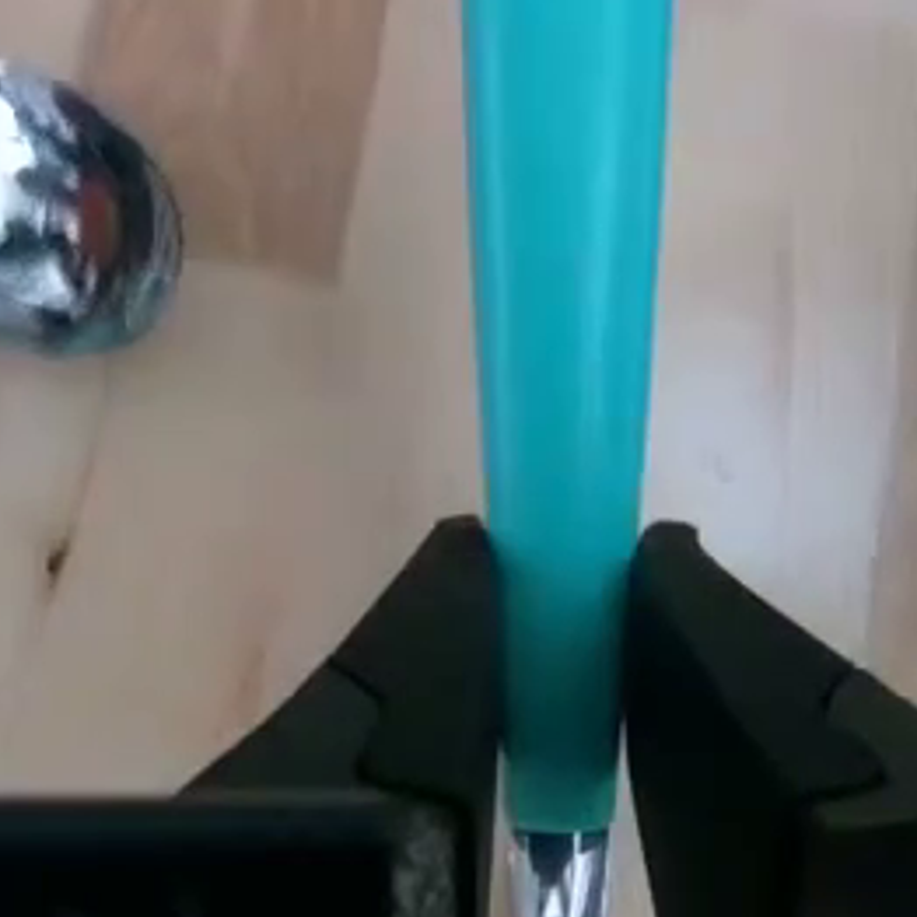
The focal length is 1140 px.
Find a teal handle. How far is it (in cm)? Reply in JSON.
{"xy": [558, 603], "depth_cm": 9.3}
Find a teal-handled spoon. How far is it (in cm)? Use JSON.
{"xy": [558, 166], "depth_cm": 8.3}
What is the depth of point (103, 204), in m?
0.156
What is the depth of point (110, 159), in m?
0.159
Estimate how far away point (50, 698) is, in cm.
16.6
